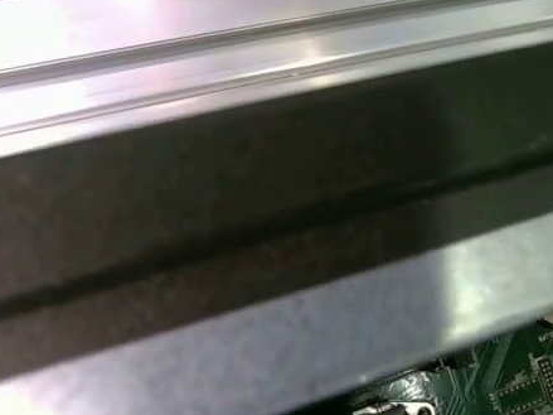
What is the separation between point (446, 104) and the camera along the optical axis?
33 mm

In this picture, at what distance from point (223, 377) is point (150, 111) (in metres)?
0.188

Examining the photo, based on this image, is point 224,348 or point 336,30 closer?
point 224,348

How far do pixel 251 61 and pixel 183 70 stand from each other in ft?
0.094

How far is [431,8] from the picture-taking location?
0.757ft

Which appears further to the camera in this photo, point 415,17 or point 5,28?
point 415,17

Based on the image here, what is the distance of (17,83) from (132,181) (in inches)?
7.69

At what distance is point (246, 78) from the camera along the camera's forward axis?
8.35 inches

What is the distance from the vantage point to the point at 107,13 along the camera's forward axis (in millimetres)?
205

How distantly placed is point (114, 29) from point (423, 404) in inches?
7.45

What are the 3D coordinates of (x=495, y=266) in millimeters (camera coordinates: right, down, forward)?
(15, 4, 33)

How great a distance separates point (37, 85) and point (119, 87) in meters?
0.030

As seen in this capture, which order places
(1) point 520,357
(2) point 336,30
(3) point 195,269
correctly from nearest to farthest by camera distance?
1. (3) point 195,269
2. (1) point 520,357
3. (2) point 336,30

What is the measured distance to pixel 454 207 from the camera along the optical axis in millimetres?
33

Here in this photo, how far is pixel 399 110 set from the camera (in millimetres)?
32

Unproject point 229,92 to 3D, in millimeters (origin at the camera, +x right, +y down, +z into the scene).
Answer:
(-19, -48, 211)

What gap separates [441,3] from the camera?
23.2cm

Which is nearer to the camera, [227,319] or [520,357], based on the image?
[227,319]

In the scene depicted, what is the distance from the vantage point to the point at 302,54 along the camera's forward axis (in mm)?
217

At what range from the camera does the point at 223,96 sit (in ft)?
0.690

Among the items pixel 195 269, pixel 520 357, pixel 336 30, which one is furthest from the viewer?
pixel 336 30

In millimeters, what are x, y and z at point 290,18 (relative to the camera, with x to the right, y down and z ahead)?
(6, -82, 218)
